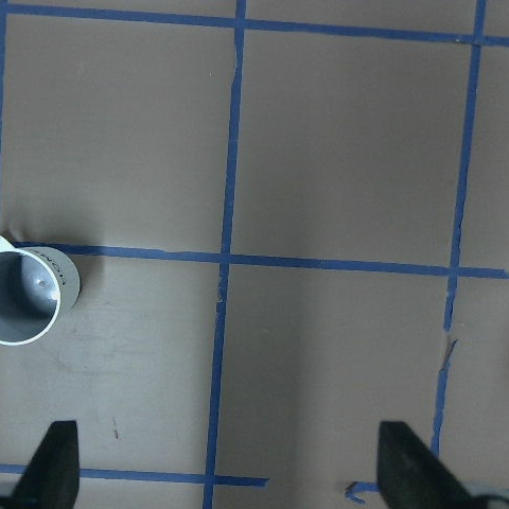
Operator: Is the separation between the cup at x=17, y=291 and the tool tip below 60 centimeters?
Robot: Yes
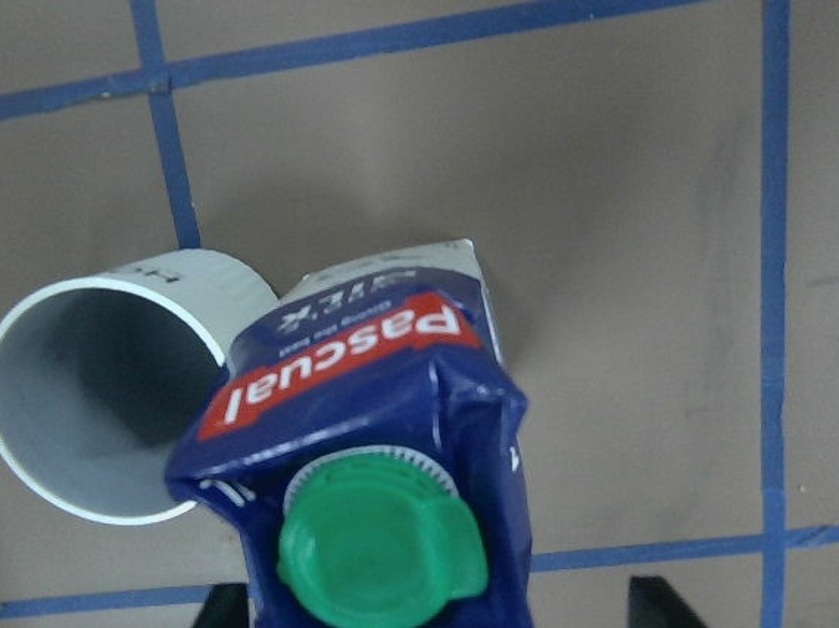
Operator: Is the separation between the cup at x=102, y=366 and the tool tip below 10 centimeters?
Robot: No
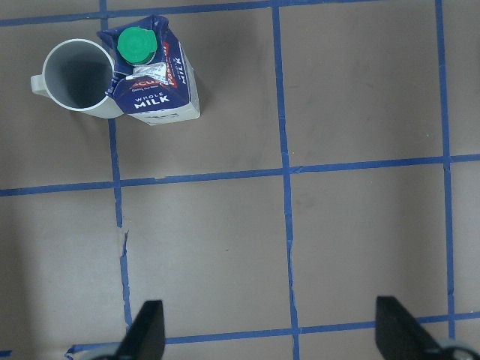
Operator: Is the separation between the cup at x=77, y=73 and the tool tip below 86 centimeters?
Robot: Yes
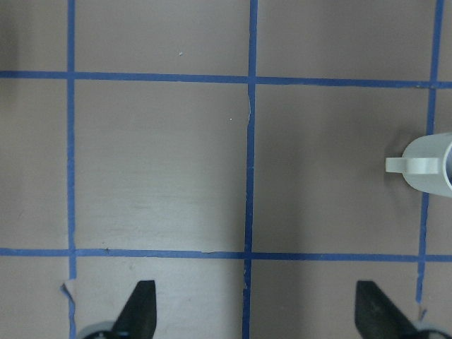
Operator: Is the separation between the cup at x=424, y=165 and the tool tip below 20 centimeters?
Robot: No
